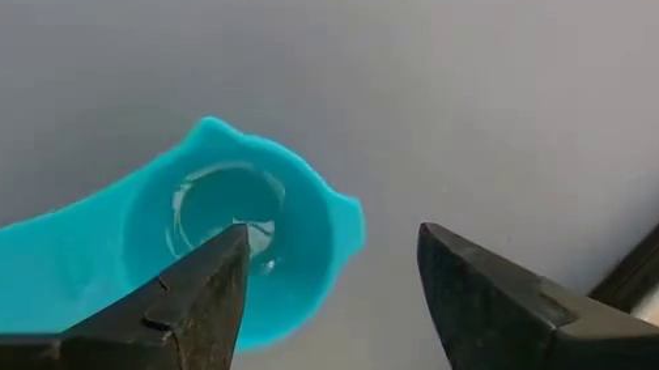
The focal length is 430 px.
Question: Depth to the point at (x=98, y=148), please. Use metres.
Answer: around 0.145 m

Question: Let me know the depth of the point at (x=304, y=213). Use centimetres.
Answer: around 13.8 cm

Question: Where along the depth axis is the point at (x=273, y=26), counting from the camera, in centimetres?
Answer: around 14.8 cm

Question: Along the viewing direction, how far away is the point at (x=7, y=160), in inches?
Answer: around 5.5 in

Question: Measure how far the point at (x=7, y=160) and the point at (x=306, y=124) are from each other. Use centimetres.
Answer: around 10.5 cm

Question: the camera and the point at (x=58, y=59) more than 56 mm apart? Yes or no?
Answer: yes

